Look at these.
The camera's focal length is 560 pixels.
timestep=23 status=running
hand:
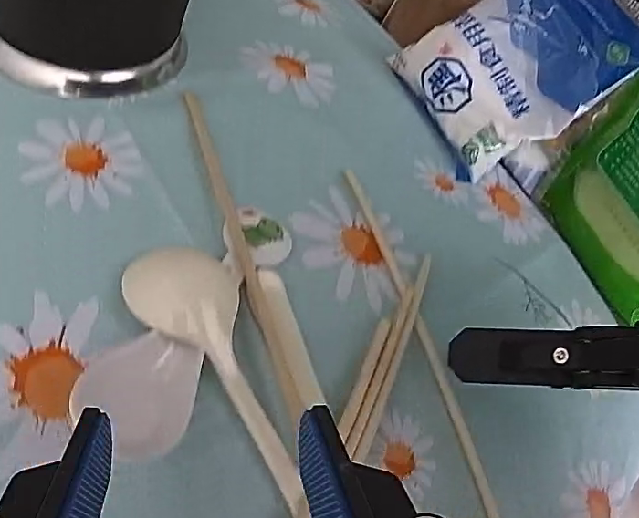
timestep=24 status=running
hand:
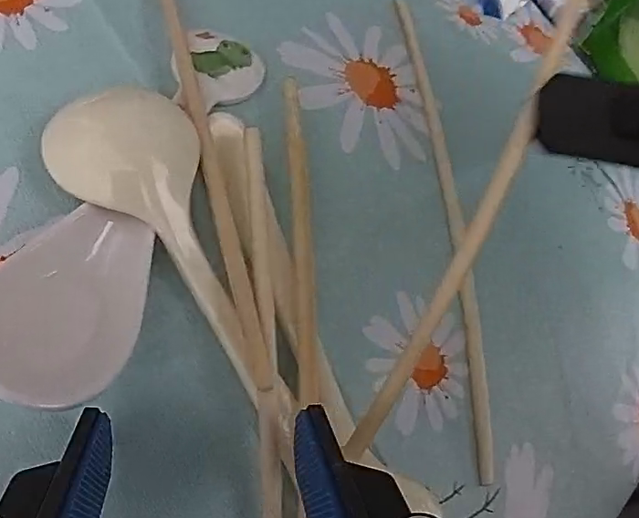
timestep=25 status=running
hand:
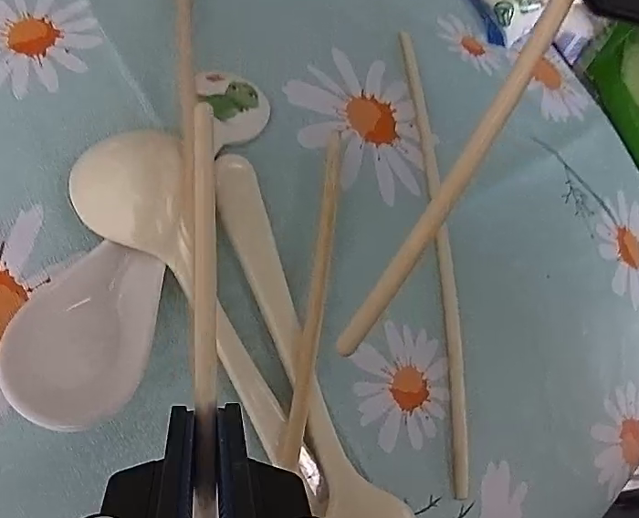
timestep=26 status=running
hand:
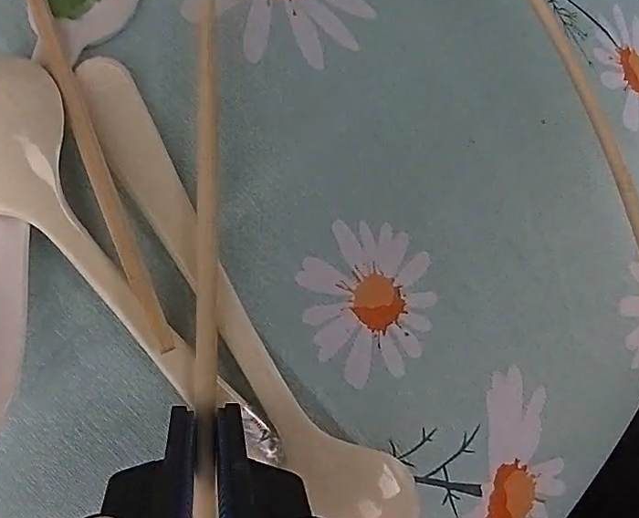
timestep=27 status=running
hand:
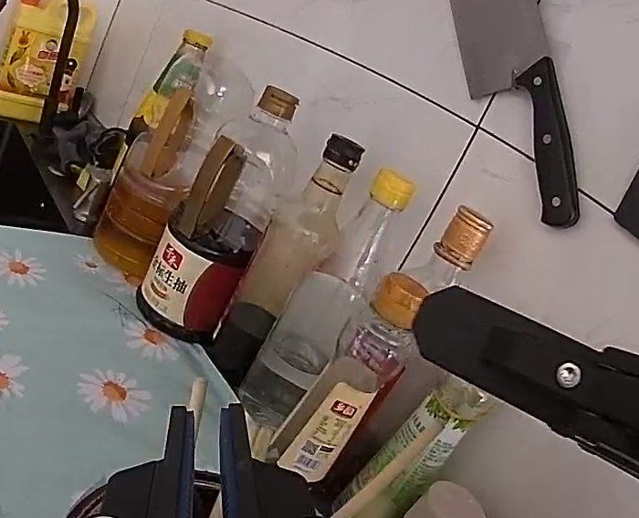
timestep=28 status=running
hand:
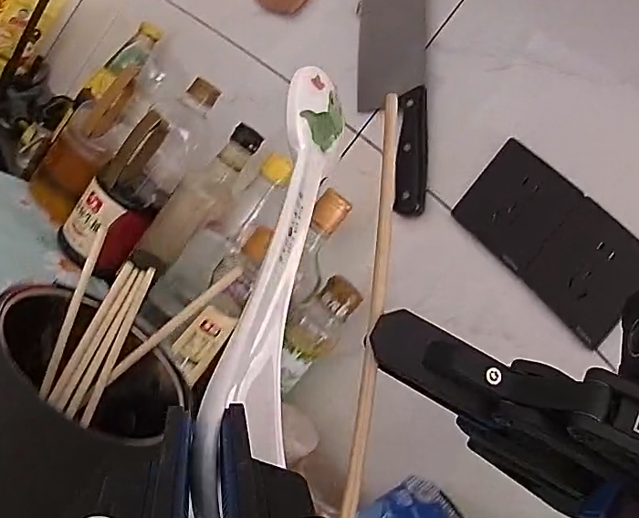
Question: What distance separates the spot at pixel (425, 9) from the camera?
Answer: Seen from the camera, the spot at pixel (425, 9) lies at a depth of 0.533 metres.

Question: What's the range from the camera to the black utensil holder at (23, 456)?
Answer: The black utensil holder at (23, 456) is at a depth of 0.196 metres.

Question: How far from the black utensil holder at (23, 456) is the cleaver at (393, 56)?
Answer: The distance separating the cleaver at (393, 56) and the black utensil holder at (23, 456) is roughly 0.493 metres.

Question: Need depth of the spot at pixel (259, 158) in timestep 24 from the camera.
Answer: From the lens, the spot at pixel (259, 158) in timestep 24 is about 0.166 metres away.

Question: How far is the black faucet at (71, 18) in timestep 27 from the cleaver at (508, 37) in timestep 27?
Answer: distance from the black faucet at (71, 18) in timestep 27 to the cleaver at (508, 37) in timestep 27 is roughly 0.678 metres

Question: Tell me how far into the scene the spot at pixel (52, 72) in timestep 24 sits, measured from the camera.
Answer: Looking through the camera, the spot at pixel (52, 72) in timestep 24 is about 0.152 metres away.

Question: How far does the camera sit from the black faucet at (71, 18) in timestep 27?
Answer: The black faucet at (71, 18) in timestep 27 lies at roughly 0.773 metres from the camera.

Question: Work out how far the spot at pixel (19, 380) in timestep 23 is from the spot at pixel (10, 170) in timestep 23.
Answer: Measured point to point, the spot at pixel (19, 380) in timestep 23 and the spot at pixel (10, 170) in timestep 23 are 0.095 metres apart.

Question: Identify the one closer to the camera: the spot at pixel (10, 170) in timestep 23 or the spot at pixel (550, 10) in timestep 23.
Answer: Of the two, the spot at pixel (10, 170) in timestep 23 and the spot at pixel (550, 10) in timestep 23, the one nearest the camera is the spot at pixel (10, 170) in timestep 23.

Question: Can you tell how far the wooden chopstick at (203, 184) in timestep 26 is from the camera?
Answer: The wooden chopstick at (203, 184) in timestep 26 is at a depth of 0.137 metres.

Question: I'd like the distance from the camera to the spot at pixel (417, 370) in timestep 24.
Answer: The photo places the spot at pixel (417, 370) in timestep 24 at a depth of 0.168 metres.

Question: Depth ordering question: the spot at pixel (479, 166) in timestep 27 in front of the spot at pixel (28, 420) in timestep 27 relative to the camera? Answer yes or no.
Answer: No

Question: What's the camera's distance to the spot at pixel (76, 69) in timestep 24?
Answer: The spot at pixel (76, 69) in timestep 24 appears at a camera distance of 0.156 metres.

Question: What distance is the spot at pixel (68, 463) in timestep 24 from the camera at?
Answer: The distance from the camera to the spot at pixel (68, 463) in timestep 24 comes out to 0.089 metres.

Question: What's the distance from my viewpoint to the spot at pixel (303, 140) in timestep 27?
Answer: The spot at pixel (303, 140) in timestep 27 sits 0.580 metres from the camera.

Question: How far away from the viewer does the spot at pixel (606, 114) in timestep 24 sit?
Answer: Along the camera's viewing axis, the spot at pixel (606, 114) in timestep 24 is 0.118 metres out.

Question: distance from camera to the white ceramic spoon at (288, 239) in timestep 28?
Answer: The white ceramic spoon at (288, 239) in timestep 28 appears at a camera distance of 0.137 metres.

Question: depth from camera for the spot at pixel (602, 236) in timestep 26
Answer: The spot at pixel (602, 236) in timestep 26 sits 0.184 metres from the camera.

